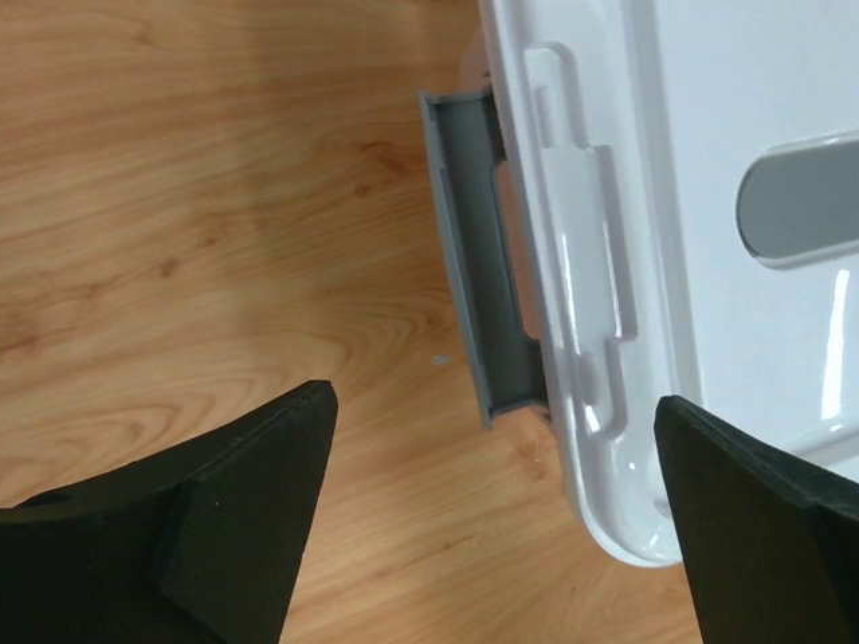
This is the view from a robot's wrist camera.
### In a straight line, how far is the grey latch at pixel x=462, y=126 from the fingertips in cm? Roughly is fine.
It's 7 cm.

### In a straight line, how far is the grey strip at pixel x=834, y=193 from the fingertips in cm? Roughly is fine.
It's 12 cm.

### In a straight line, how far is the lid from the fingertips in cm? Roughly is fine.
It's 11 cm.

